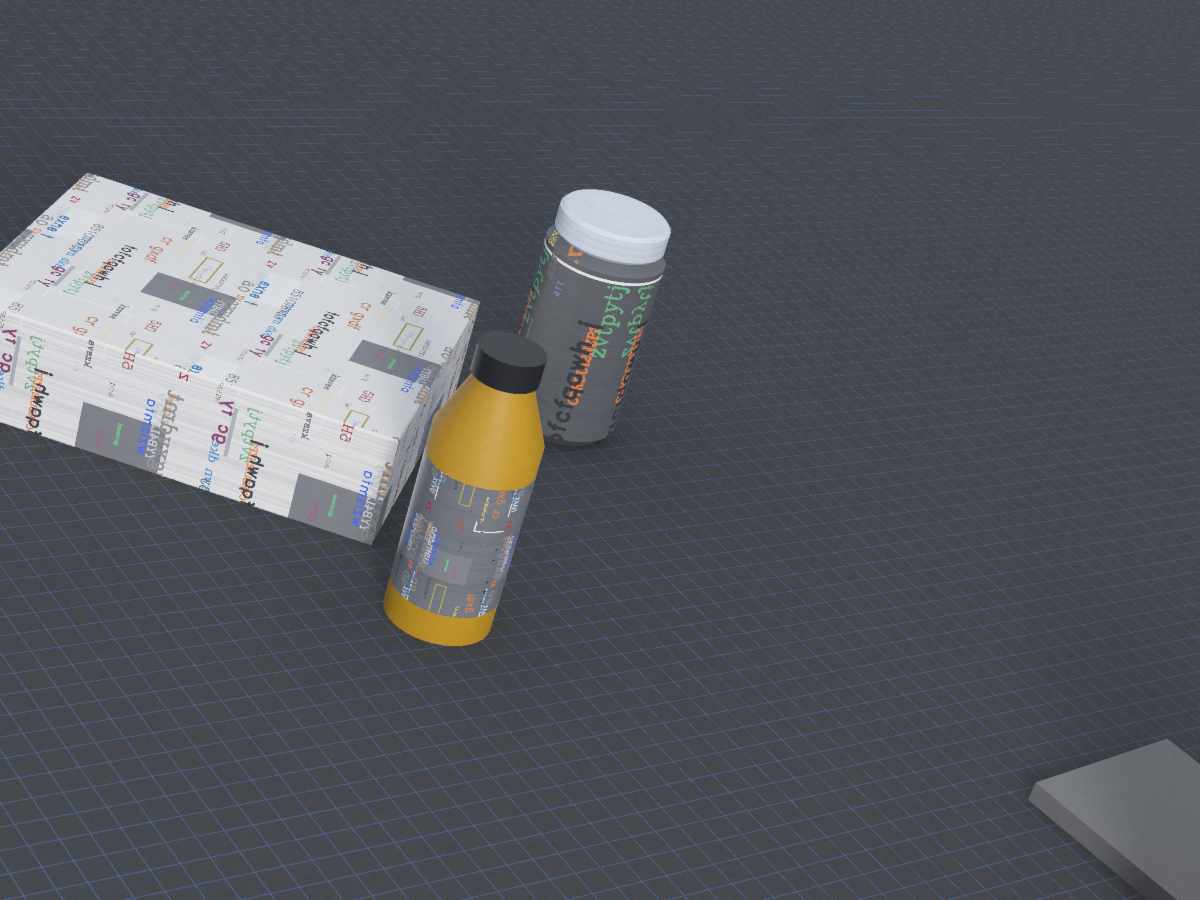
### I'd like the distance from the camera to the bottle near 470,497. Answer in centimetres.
103.7 cm, roughly.

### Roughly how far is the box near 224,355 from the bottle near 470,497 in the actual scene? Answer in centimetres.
Around 16.0 cm, point to point.

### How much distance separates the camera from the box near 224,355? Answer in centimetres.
112.6 cm.

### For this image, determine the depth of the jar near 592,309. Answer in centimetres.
Maybe 121.9 cm.

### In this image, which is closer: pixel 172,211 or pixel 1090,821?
I'd say pixel 1090,821.

